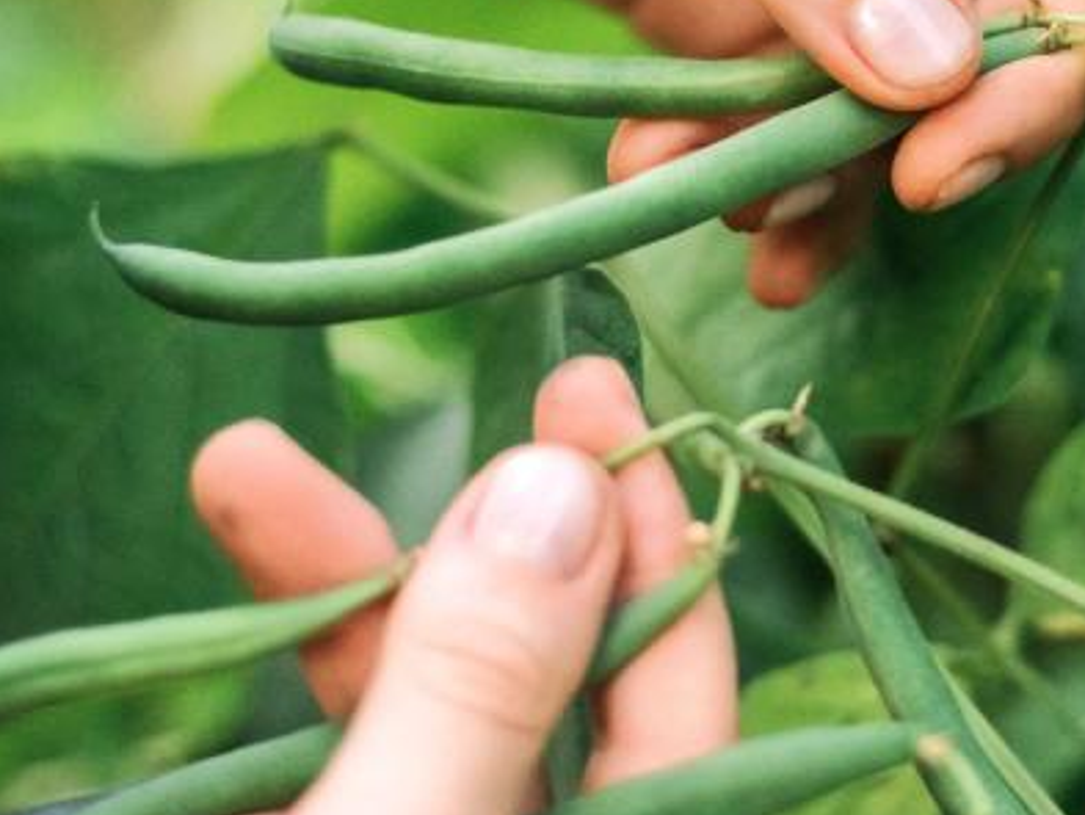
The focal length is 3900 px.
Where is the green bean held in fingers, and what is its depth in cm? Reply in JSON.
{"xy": [539, 230], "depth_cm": 52.5}
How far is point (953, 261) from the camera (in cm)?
63.8
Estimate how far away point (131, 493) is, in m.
0.682
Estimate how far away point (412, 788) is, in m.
0.471
